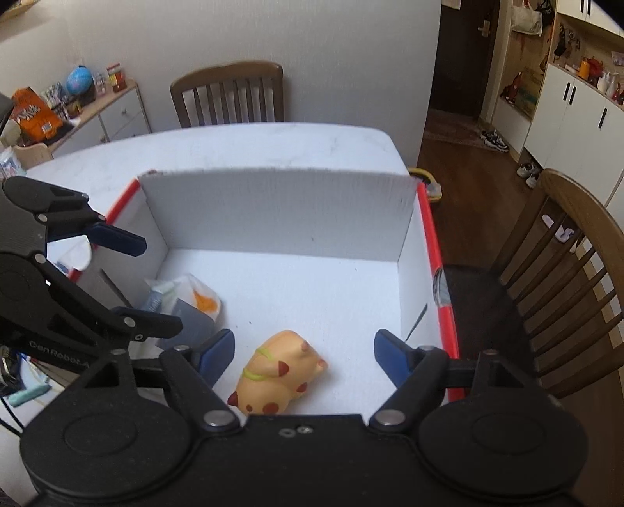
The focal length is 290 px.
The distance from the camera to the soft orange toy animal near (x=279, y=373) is 187 mm.
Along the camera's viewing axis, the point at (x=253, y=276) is 302 mm out.
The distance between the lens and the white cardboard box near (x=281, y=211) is 273 mm.
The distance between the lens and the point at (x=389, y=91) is 998 mm.
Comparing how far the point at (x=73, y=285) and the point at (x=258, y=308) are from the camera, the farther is the point at (x=258, y=308).
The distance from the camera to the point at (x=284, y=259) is 314 mm.
